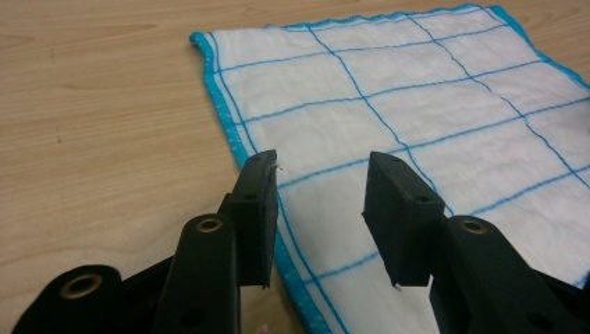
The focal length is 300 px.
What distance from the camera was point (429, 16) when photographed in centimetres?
27.1

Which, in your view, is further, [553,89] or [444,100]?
[553,89]

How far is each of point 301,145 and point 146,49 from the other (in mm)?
123

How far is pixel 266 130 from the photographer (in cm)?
16.8

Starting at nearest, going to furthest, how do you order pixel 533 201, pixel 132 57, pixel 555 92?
1. pixel 533 201
2. pixel 132 57
3. pixel 555 92

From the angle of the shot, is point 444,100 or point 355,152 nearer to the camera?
point 355,152

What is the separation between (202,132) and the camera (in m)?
0.162

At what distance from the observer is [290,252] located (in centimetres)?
13.0

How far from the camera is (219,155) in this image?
15.5cm

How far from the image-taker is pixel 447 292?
6.6 cm

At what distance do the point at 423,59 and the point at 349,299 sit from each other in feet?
0.620

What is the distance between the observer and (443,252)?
0.225 ft

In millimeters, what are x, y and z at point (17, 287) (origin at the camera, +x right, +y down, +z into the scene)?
(-102, 44, 110)

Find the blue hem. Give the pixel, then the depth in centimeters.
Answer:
(230, 125), 16.6 centimeters

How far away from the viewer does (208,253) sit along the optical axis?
6.1cm

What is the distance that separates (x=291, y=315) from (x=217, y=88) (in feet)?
0.432

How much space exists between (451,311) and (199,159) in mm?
125

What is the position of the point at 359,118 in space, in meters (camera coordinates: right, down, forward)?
(0.039, -0.029, 0.182)
